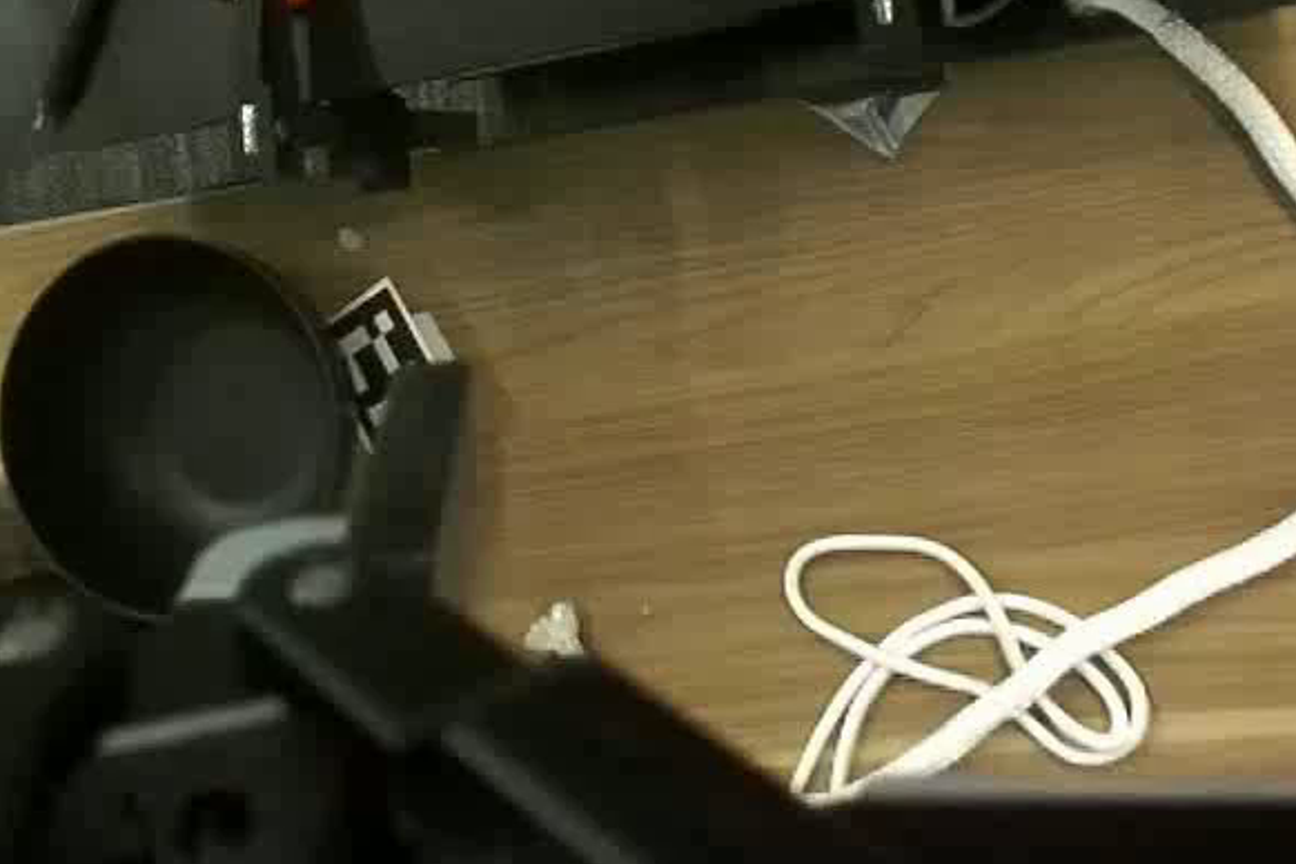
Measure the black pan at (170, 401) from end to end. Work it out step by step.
Real size ~ 15.4 cm
Edge pixels: (16, 499), (312, 322)
Size in the image = sqrt((312 - 16)**2 + (499 - 322)**2) = 345 px
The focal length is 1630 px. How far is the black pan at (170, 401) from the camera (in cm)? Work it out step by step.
Depth = focal length * real size / size in the image = 1630 * 15.4 / 345 = 72.8 cm
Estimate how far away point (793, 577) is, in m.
0.72
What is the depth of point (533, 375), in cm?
74.9
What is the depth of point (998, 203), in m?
0.69
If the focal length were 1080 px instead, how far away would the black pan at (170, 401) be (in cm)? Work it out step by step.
Depth = focal length * real size / size in the image = 1080 * 15.4 / 345 = 48.2 cm
